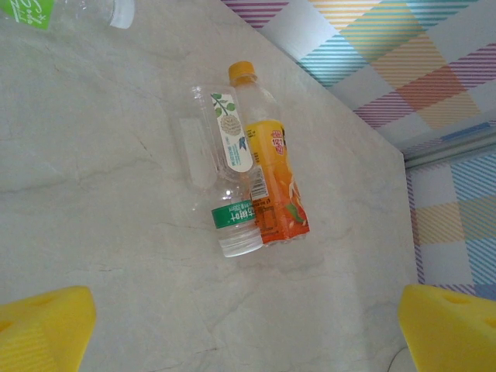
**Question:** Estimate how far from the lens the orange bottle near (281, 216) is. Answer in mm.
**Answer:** Somewhere near 301 millimetres.

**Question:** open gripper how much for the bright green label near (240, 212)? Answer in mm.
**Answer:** 18 millimetres

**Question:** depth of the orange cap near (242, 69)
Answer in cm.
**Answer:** 34.2 centimetres or so.

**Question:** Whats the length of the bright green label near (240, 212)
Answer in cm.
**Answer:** Looks like 3.8 centimetres.

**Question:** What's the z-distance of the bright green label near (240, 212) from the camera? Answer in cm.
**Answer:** Close to 28.0 centimetres.

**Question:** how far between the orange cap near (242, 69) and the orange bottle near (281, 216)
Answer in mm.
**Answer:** Approximately 171 millimetres.

